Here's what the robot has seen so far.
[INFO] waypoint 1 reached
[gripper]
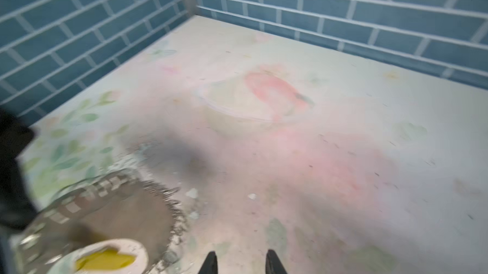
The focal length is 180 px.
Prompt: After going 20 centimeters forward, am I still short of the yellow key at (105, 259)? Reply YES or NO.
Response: NO

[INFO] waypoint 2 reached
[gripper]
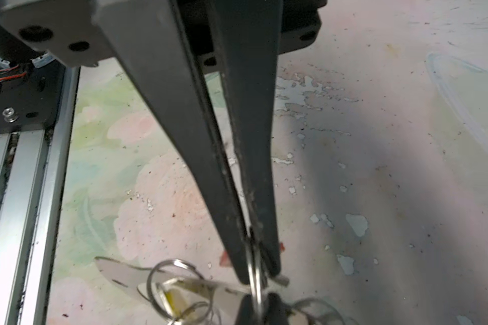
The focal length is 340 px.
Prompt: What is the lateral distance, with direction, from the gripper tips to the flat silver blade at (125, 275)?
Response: left 9.9 centimeters

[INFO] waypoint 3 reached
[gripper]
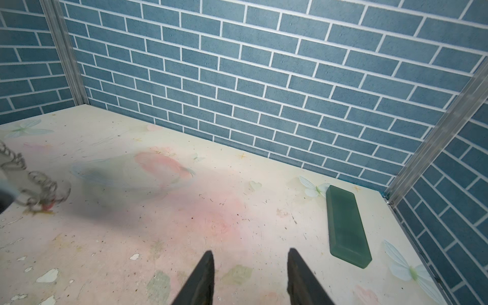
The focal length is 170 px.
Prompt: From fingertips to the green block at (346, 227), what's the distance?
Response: around 36.6 centimeters

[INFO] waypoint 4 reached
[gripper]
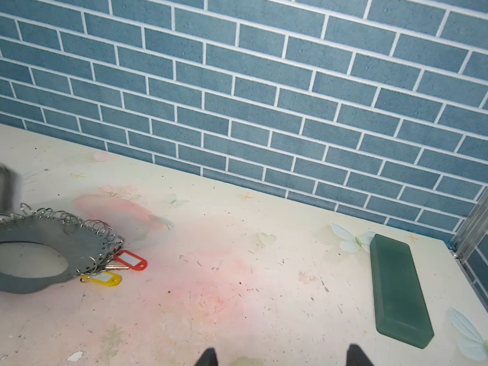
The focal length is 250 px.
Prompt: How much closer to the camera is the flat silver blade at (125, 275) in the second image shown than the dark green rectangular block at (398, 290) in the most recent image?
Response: 12.7 centimeters

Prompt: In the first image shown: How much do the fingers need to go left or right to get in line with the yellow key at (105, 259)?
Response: left 19.2 centimeters

